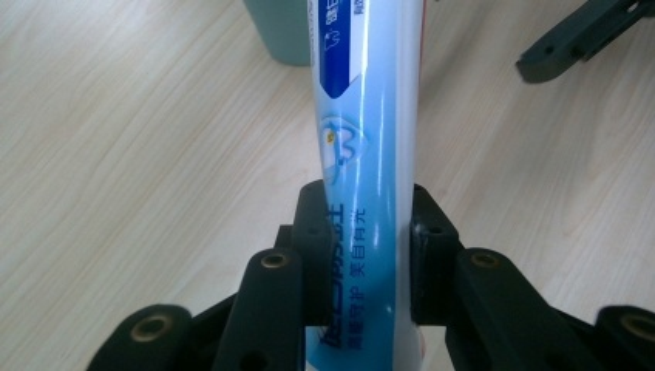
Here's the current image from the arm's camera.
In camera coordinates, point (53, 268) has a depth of 23 cm.
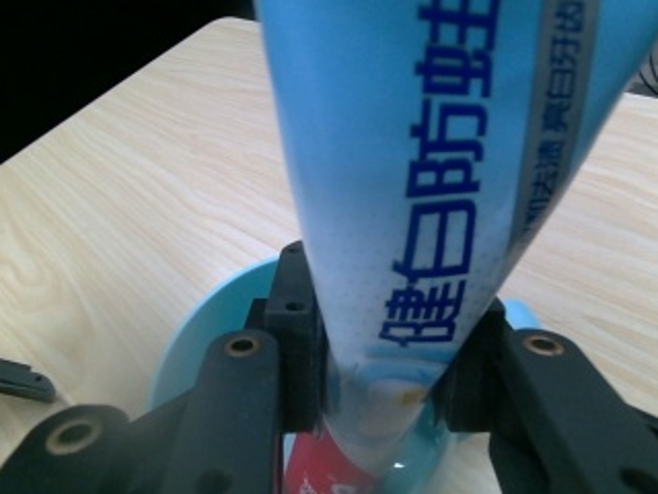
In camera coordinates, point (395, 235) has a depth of 5 cm.
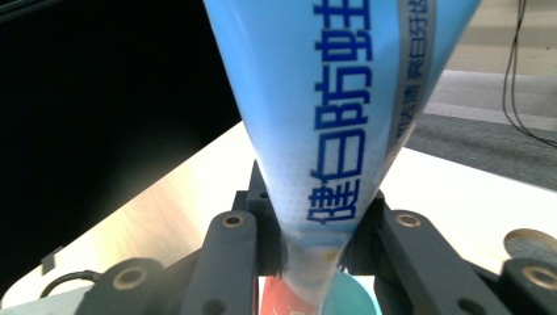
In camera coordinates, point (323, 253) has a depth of 8 cm.
